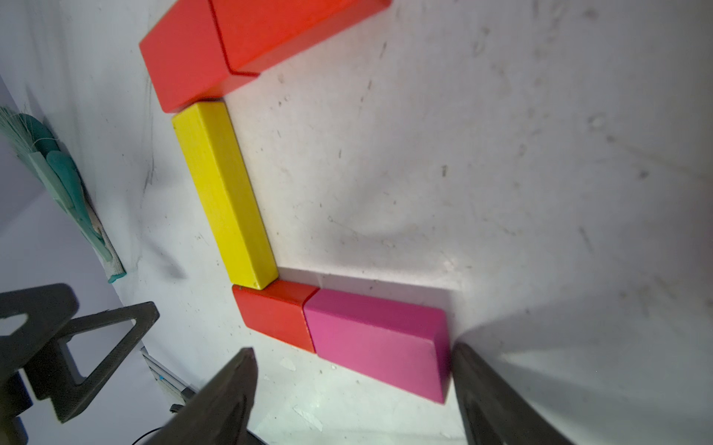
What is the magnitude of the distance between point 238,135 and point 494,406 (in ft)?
0.45

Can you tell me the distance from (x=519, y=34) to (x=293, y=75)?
0.07 m

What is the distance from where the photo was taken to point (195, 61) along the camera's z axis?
0.10 meters

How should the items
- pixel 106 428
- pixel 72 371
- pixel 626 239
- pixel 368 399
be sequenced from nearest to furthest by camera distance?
pixel 626 239 → pixel 368 399 → pixel 72 371 → pixel 106 428

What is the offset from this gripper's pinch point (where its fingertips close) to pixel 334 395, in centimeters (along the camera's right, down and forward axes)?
(-1.1, 5.3, 6.1)

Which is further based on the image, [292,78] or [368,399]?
[368,399]

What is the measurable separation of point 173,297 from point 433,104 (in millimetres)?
314

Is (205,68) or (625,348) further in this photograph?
(205,68)

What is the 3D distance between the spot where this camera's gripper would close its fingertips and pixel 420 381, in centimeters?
2.6

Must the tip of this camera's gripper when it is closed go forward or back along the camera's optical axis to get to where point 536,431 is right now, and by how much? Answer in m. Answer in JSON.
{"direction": "back", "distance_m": 0.038}

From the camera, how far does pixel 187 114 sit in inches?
4.49

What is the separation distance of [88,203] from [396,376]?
0.45 meters

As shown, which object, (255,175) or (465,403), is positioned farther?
(255,175)

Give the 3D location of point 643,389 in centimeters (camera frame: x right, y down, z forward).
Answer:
(8.0, 4.4, 6.8)

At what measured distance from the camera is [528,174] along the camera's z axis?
0.07 meters

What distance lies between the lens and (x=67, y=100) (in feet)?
0.80

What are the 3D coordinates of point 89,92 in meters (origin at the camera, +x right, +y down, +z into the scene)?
(-0.218, -0.097, 0.207)

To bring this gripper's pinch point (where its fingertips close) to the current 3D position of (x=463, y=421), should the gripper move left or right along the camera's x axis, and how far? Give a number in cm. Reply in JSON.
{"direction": "right", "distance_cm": 3.9}

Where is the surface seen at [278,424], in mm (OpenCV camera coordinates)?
(-66, 174, 225)

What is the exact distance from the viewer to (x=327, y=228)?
112mm

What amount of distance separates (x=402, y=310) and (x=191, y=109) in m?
0.12

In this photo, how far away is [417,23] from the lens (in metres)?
0.07

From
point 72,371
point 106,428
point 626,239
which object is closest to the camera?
point 626,239

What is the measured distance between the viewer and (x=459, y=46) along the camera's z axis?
0.213 feet

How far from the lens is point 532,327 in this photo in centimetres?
7.9

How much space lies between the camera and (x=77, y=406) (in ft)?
0.58

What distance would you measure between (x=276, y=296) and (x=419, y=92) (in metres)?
0.11
